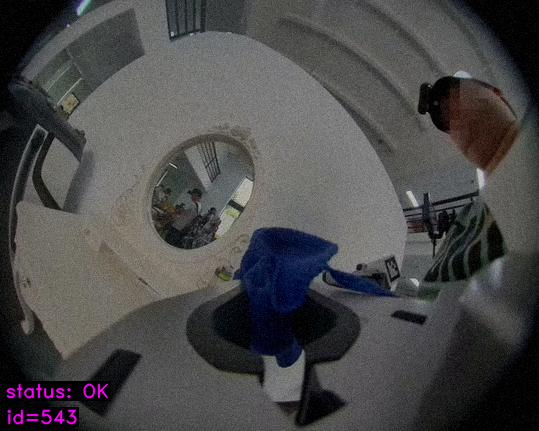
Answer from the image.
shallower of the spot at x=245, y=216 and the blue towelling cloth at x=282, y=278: the blue towelling cloth at x=282, y=278
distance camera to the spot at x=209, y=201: 21 in
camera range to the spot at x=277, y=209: 24 in
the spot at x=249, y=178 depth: 23 in
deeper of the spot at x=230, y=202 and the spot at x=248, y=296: the spot at x=230, y=202
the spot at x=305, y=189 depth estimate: 26 in
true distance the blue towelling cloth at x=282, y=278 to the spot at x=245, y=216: 17 in
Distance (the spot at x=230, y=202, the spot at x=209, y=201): 4 in
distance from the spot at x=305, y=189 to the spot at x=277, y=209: 8 in
